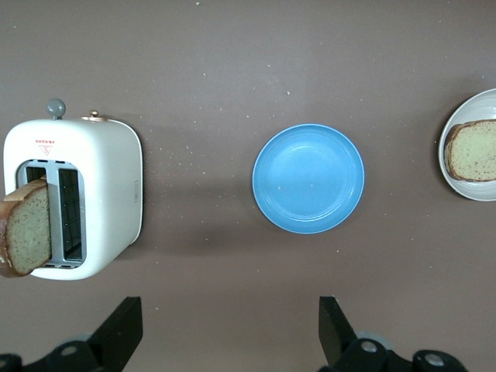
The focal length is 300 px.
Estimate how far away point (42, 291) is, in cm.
59.6
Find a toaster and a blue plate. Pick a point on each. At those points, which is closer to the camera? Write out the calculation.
Toaster: pixel (88, 156), depth ≈ 38.4 cm
Blue plate: pixel (308, 174), depth ≈ 54.7 cm
Comparison: 38.4 < 54.7
Answer: toaster
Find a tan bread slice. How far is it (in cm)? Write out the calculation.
Position in the image: (25, 213)
Opposite edges: (25, 185), (25, 275)
Size in pixels = 275 - 185 = 90 px
True size ≈ 11.0 cm
Depth = focal length · true size / size in pixels = 300 · 11.0 / 90 = 36.7 cm
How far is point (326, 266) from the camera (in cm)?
59.3
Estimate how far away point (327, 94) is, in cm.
52.7
